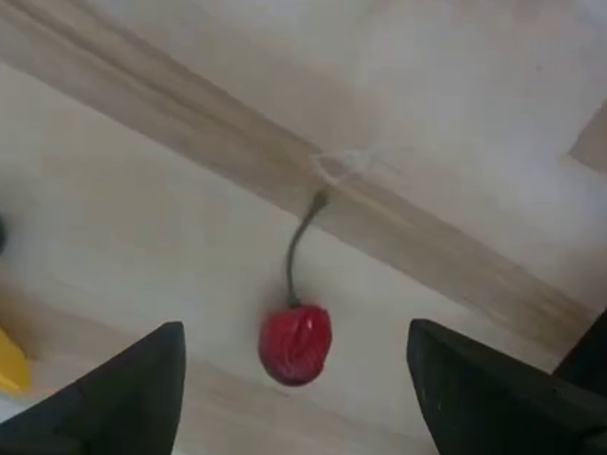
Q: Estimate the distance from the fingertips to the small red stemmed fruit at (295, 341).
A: ~26 mm
